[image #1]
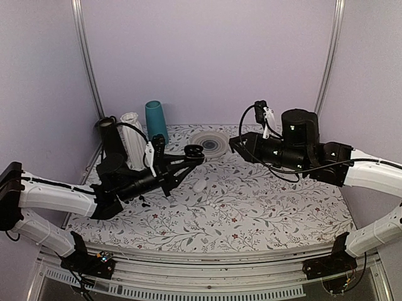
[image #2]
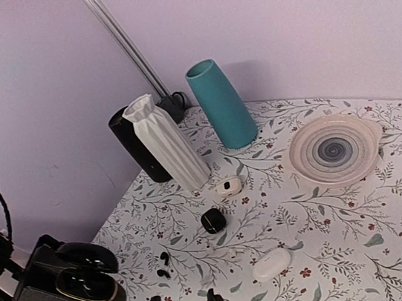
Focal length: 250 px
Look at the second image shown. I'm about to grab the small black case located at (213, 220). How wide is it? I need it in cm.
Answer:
4.5
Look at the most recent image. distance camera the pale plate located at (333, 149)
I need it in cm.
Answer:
43.9
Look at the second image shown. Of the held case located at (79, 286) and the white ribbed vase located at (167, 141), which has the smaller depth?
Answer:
held case
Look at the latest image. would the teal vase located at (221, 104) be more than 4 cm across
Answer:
Yes.
